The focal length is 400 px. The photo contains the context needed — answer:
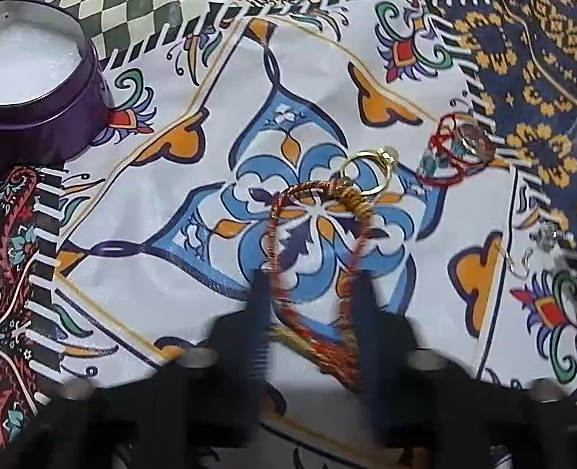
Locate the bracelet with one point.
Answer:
(307, 189)

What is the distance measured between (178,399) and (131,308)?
0.05 metres

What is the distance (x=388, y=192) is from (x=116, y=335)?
109 millimetres

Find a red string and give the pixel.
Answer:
[443, 143]

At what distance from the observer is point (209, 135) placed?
0.15 metres

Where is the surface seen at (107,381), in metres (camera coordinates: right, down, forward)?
(-0.051, 0.043, 0.102)

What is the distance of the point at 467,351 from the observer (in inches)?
4.58

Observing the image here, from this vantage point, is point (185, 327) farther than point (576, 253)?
No

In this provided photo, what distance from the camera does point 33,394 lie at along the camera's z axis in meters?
0.09

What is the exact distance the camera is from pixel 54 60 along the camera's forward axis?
13.7cm

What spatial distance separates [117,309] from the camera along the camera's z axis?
11.3 centimetres

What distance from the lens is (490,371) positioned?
0.11 meters

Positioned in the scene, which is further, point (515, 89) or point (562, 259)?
point (515, 89)

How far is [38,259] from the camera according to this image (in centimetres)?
11.9

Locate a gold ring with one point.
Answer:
[386,154]

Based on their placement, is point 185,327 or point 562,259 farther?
point 562,259

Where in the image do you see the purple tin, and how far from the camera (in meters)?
(10, 141), 0.126 meters

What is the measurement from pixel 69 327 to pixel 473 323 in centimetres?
12.7

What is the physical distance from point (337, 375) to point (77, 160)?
4.93 inches

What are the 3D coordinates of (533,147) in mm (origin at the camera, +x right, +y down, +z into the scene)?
(123, -41, 173)

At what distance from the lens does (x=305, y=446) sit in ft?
0.33
